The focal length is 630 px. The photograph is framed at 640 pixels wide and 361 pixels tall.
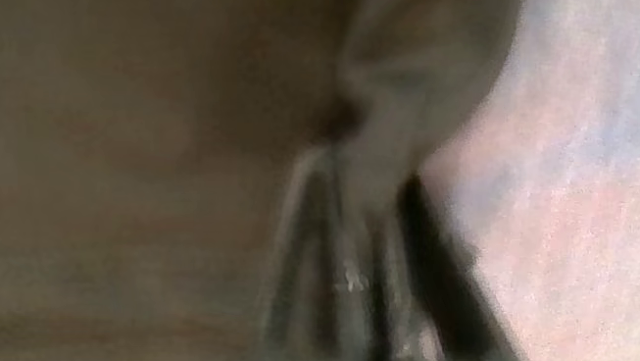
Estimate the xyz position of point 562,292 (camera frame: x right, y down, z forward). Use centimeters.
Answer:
(5.1, 2.4, 13.5)

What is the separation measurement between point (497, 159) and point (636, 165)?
2.5 cm

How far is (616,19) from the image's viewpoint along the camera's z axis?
10.6cm

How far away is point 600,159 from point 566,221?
14mm

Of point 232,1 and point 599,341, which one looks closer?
point 232,1

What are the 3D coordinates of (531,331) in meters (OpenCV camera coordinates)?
(0.047, 0.033, 0.141)

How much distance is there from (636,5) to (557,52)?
0.56 inches

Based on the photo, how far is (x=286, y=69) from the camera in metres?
0.112

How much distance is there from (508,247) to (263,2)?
6.9 cm

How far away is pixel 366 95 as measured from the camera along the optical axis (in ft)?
0.365

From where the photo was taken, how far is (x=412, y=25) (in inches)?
4.12

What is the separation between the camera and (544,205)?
12.4 cm

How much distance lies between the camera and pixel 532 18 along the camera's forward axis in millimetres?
106

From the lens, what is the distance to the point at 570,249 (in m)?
0.128

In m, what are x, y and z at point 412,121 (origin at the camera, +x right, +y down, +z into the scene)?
(0.016, -0.011, 0.112)

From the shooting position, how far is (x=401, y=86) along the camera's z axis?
0.109 meters

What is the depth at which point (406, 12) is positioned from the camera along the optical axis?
10.4 cm

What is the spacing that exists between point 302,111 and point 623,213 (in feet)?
0.214
